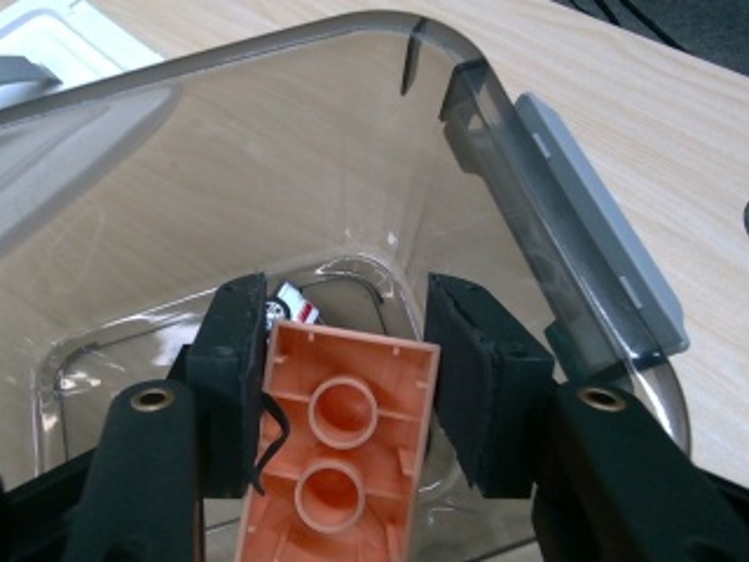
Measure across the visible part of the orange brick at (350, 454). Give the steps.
True size ≈ 2.5 cm
Edge pixels: (283, 444), (420, 465)
Size in pixels = √((420 - 283)² + (465 - 444)²) = 139 px
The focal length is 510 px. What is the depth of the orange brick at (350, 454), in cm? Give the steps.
Distance from the camera = focal length · true size / size in pixels = 510 · 2.5 / 139 = 9.2 cm
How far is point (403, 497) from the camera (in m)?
0.09
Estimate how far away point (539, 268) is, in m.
0.14
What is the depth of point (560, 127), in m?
0.16
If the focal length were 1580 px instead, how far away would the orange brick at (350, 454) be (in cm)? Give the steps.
Distance from the camera = focal length · true size / size in pixels = 1580 · 2.5 / 139 = 28.4 cm
